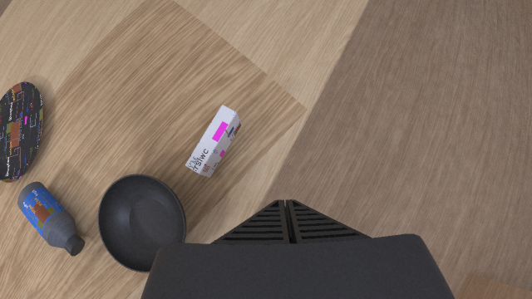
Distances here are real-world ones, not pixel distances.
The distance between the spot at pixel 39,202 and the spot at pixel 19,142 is 16 centimetres.
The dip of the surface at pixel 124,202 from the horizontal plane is 32°.
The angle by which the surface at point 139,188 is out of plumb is 55°.
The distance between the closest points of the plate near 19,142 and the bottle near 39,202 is 5 centimetres.
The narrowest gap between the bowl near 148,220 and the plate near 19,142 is 17 centimetres.
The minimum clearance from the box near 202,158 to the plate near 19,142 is 28 centimetres.
